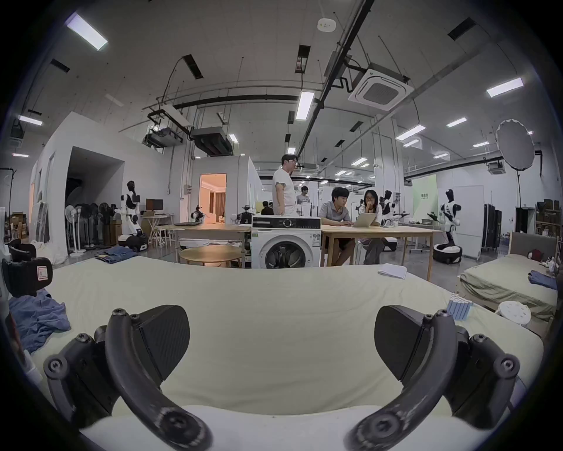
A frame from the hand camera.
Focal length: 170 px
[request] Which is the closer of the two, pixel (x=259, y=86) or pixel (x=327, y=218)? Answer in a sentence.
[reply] Pixel (x=327, y=218) is the nearer one.
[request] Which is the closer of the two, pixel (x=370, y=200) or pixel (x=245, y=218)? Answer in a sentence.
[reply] Pixel (x=370, y=200) is the nearer one.
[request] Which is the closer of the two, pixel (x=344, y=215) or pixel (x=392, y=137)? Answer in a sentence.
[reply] Pixel (x=344, y=215) is the nearer one.
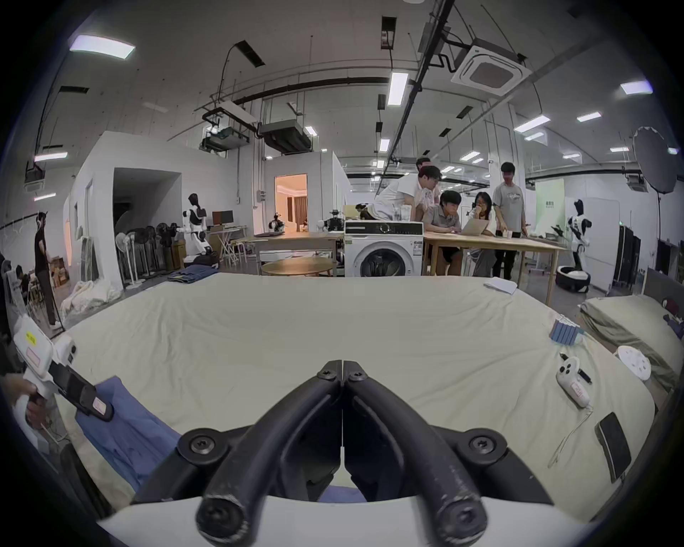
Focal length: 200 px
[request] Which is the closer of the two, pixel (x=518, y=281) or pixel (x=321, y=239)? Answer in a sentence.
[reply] Pixel (x=321, y=239) is the nearer one.
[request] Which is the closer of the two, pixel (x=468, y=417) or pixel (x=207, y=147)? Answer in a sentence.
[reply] Pixel (x=468, y=417) is the nearer one.
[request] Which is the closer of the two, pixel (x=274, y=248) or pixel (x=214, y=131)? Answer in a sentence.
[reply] Pixel (x=274, y=248) is the nearer one.
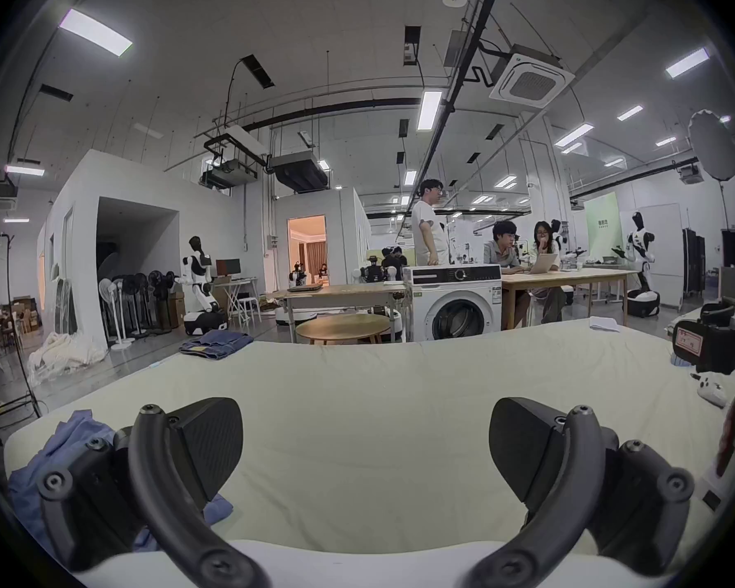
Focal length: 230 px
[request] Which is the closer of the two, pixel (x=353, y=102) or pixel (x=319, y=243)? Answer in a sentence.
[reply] Pixel (x=353, y=102) is the nearer one.
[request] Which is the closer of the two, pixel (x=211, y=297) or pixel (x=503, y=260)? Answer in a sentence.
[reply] Pixel (x=503, y=260) is the nearer one.
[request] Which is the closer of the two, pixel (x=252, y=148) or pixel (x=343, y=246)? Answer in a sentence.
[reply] Pixel (x=252, y=148) is the nearer one.
